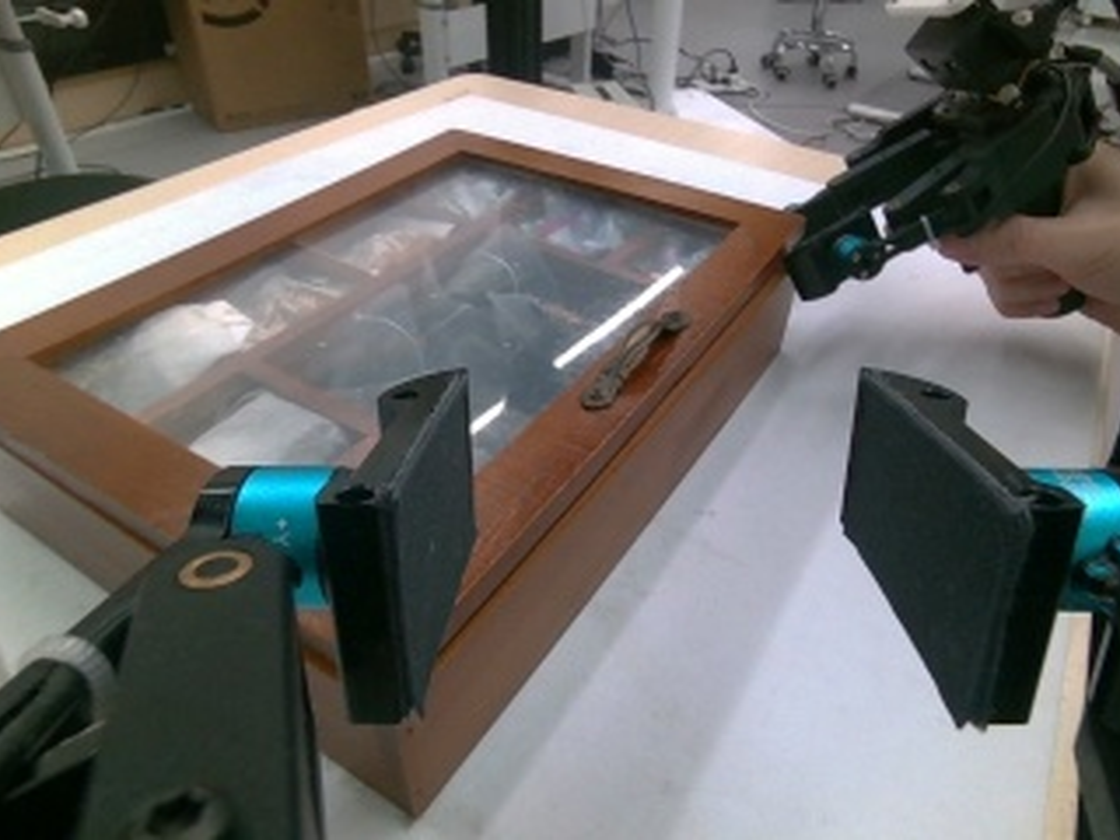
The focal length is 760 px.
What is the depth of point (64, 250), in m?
0.412
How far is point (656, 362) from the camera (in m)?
0.248
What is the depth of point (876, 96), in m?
3.047
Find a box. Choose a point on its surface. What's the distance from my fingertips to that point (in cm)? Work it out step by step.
Where the fingertips would meet: pixel (663, 433), depth ≈ 11.2 cm
Box: pixel (271, 57), depth ≈ 236.3 cm
Forward = object depth − fingertip depth = 236.3 − 11.2 = 225.1 cm
Right of the fingertips ≈ -102.5 cm
Down from the fingertips ≈ -113.6 cm
Straight-line distance = √(forward² + right² + down²) = √(225.1² + (-102.5)² + (-113.6)²) = 272.2 cm
